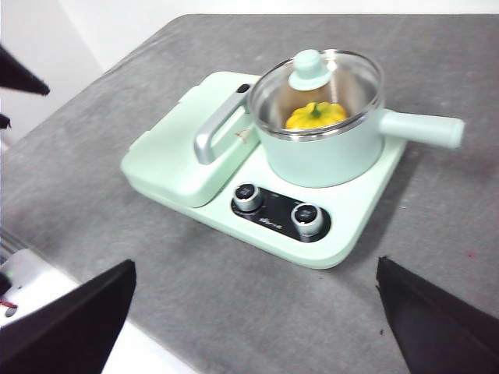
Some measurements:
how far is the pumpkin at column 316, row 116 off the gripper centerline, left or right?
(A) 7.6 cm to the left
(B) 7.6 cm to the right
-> (B) 7.6 cm to the right
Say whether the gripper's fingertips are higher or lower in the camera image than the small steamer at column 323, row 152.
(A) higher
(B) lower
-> (B) lower
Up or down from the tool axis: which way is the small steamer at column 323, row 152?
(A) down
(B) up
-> (A) down
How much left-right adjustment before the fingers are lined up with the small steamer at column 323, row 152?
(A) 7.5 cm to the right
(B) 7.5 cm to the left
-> (A) 7.5 cm to the right
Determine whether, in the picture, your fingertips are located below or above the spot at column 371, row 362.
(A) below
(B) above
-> (B) above
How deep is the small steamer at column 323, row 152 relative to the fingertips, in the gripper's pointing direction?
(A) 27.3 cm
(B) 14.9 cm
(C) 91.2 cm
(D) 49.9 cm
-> (A) 27.3 cm
